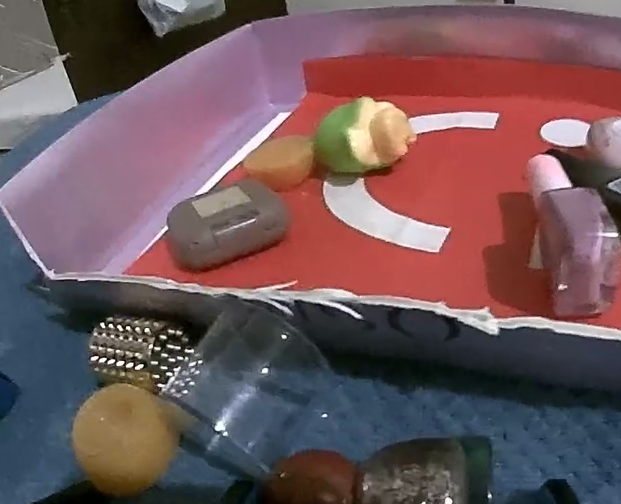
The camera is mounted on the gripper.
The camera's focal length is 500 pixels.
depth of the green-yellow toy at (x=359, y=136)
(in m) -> 0.232 metres
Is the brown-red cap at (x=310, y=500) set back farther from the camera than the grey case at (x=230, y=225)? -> nope
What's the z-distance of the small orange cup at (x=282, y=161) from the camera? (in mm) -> 249 millimetres
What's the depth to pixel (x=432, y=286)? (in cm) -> 17.5 centimetres
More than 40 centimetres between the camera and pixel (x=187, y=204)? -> nope
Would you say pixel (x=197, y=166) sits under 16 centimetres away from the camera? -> nope
